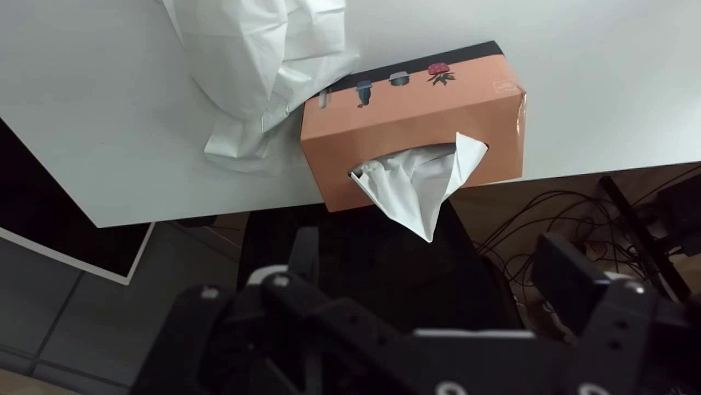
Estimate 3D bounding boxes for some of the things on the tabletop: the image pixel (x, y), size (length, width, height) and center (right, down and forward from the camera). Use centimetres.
1. white plastic bag: [298, 80]; [21.1, 6.3, 5.5]; [-9.1, -11.9, 50.6] cm

